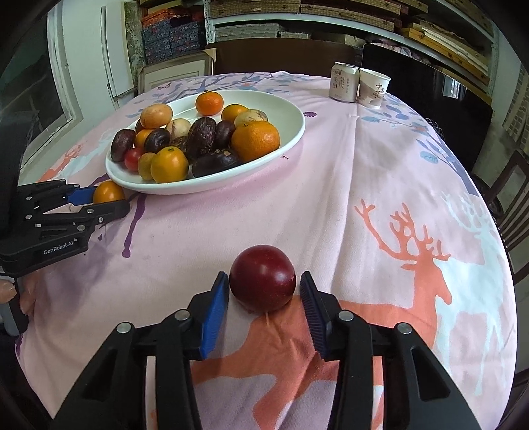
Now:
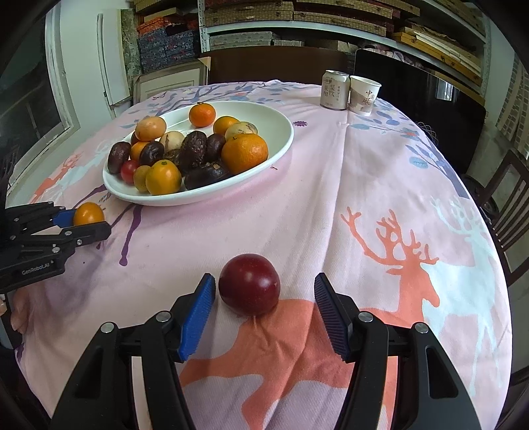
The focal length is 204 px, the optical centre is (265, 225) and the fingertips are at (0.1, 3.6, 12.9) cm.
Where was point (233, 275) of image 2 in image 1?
[247, 267]
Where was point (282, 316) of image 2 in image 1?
[297, 312]
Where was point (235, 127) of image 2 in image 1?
[245, 115]
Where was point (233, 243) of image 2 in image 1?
[244, 233]
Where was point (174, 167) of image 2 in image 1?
[181, 154]
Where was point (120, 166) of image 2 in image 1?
[124, 154]
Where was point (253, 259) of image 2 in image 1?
[268, 251]
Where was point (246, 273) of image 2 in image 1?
[261, 266]
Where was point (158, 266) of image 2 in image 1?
[163, 257]
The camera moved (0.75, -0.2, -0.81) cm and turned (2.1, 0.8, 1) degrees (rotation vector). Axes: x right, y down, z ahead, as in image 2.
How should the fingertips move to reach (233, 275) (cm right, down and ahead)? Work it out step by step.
Same point in image 1: (247, 267)
Lens distortion: small
Corrected for the turn = (247, 267) rotated by (-2.1, -0.8, -1) degrees = (245, 275)
Shift in x = 245 − 233 = 12 px
Pixels from centre = 245 − 265 = -20 px
Depth = (focal length × move right − pixels from centre × move ahead) / shift = (204 × 0.75 − (-20) × (-0.81)) / 12 = (153 − 16.2) / 12 = 136.8 / 12 = 11.4 cm
Right of the camera = (x − centre x) × depth / focal length = (233 − 265) × 11.4 / 204 = -1.8 cm
Down from the camera = (y − centre y) × depth / focal length = (275 − 225) × 11.4 / 204 = 2.8 cm
From the fingertips = (right, down, depth) − fingertips = (-1.8, 2.8, 11.4) − (0.1, 3.6, 12.9) = (-1.9, -0.8, -1.5) cm
Between the fingers? maybe
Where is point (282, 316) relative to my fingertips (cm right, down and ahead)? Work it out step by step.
Same point in image 1: (297, 312)
Lens distortion: small
Corrected for the turn = (297, 312) rotated by (-2.1, -0.8, -1) degrees = (296, 320)
Shift in x = 296 − 282 = 14 px
Pixels from centre = 296 − 265 = 31 px
Depth = (focal length × move right − pixels from centre × move ahead) / shift = (204 × 0.75 − 31 × (-0.81)) / 14 = (153 − (-25.11)) / 14 = 178.11 / 14 = 12.7 cm
Right of the camera ≈ 1.1 cm
Down from the camera ≈ 6.1 cm
From the fingertips = (right, down, depth) − fingertips = (1.1, 6.1, 12.7) − (0.1, 3.6, 12.9) = (1.0, 2.5, -0.2) cm
Between the fingers? no
